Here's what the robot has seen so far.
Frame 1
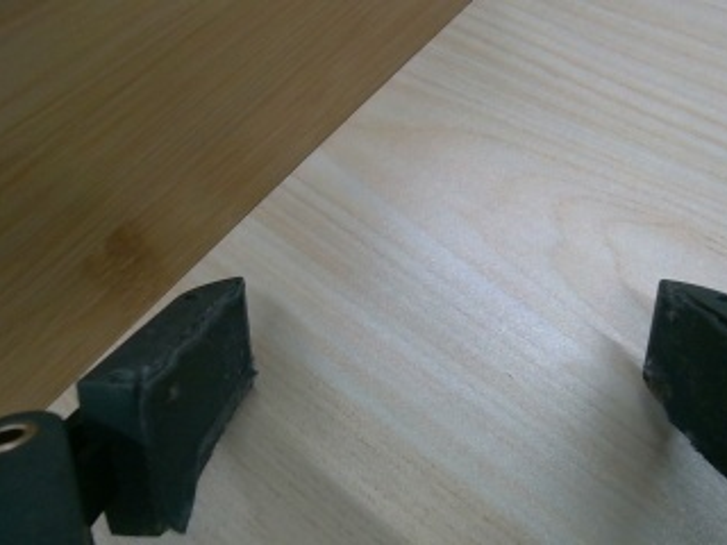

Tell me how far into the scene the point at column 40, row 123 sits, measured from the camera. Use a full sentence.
In this image, the depth of the point at column 40, row 123 is roughly 0.076 m.
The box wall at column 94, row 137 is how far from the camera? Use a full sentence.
The box wall at column 94, row 137 has a depth from the camera of 0.083 m.
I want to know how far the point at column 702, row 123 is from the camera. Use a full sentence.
The distance from the camera to the point at column 702, row 123 is 0.129 m.
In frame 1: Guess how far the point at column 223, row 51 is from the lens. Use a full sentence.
The distance from the camera to the point at column 223, row 51 is 0.094 m.
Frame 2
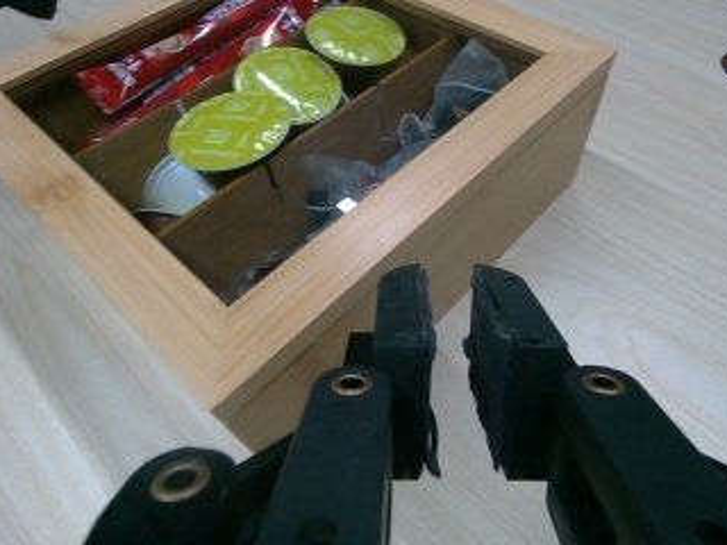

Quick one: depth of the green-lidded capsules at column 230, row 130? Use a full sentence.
Relative to the camera, the green-lidded capsules at column 230, row 130 sit at a depth of 0.218 m.
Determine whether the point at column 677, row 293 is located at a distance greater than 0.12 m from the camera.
Yep
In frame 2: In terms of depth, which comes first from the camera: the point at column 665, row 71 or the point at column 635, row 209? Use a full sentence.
Comparing the point at column 665, row 71 and the point at column 635, row 209, the smaller distance from the camera belongs to the point at column 635, row 209.
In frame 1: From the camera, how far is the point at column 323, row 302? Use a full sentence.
The point at column 323, row 302 is at a depth of 0.112 m.
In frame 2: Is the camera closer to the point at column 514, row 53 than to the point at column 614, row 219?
Yep
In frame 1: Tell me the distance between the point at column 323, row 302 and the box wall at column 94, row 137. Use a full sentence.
A string stretched from the point at column 323, row 302 to the box wall at column 94, row 137 would measure 0.053 m.
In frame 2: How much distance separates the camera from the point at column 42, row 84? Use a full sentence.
The camera is separated from the point at column 42, row 84 by 0.253 m.
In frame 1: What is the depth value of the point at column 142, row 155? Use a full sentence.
The depth at the point at column 142, row 155 is 0.093 m.
